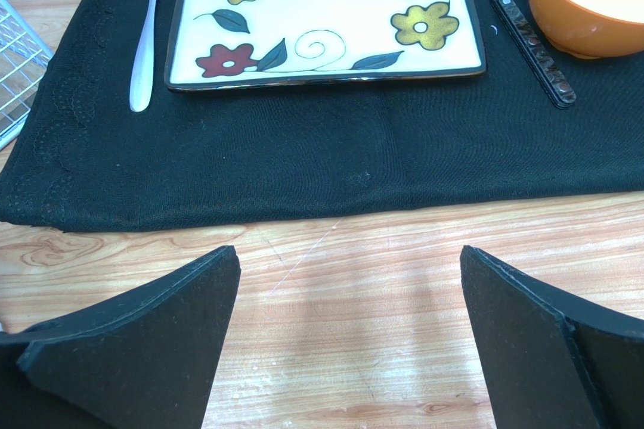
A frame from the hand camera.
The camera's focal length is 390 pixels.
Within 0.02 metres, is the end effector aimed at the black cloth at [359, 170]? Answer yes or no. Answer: no
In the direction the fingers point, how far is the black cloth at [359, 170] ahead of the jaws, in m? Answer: 0.084 metres
